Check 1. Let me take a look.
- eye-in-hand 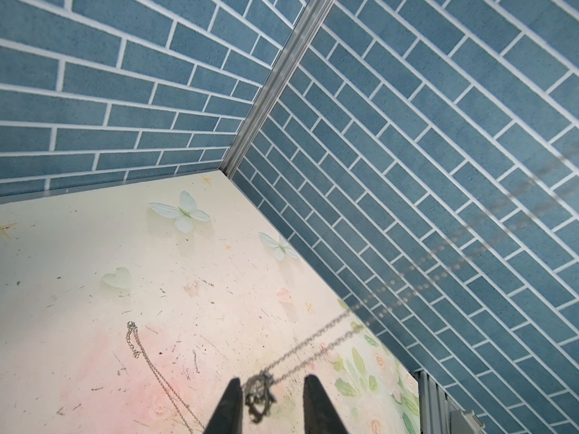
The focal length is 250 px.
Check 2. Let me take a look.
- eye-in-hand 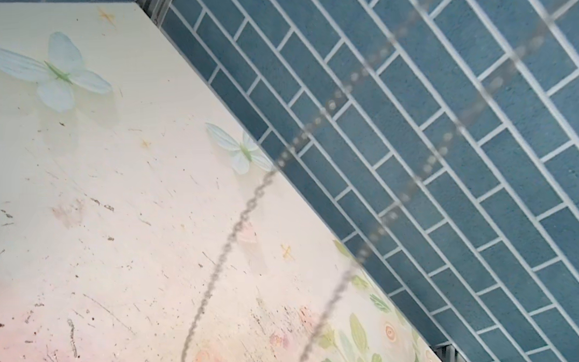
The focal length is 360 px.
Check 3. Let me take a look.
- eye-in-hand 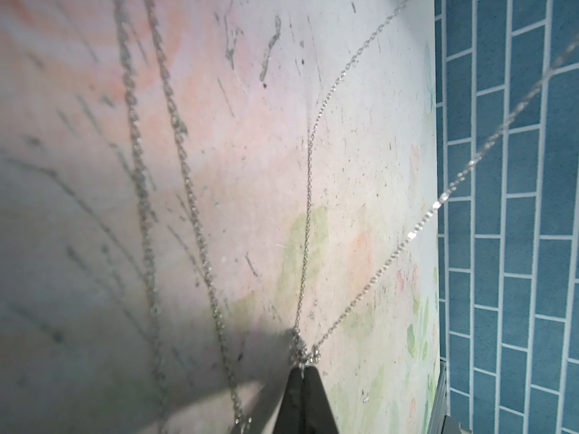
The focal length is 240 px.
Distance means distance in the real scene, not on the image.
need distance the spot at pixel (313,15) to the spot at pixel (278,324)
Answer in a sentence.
The 3D distance between the spot at pixel (313,15) and the spot at pixel (278,324) comes to 124 mm.
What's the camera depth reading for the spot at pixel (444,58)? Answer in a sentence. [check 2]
The distance from the camera to the spot at pixel (444,58) is 494 mm.
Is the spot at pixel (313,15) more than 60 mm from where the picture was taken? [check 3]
yep
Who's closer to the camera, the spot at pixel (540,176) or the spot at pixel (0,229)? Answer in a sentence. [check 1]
Comparing how far the spot at pixel (540,176) and the spot at pixel (0,229) are from the camera, the nearer is the spot at pixel (0,229).
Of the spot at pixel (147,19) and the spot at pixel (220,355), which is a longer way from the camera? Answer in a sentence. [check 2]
Between the spot at pixel (147,19) and the spot at pixel (220,355), the object deeper in the scene is the spot at pixel (147,19).
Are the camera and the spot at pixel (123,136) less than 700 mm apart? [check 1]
yep
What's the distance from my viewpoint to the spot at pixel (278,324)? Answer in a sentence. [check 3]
The spot at pixel (278,324) has a depth from the camera of 90 mm.
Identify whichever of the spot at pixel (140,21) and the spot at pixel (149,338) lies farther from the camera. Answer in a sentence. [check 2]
Of the spot at pixel (140,21) and the spot at pixel (149,338), the camera is farther from the spot at pixel (140,21).
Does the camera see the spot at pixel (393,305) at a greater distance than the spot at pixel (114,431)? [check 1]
yep
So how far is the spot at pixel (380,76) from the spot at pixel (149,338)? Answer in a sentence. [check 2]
Measured in 3D, the distance from the spot at pixel (380,76) to the spot at pixel (149,338) is 424 mm.
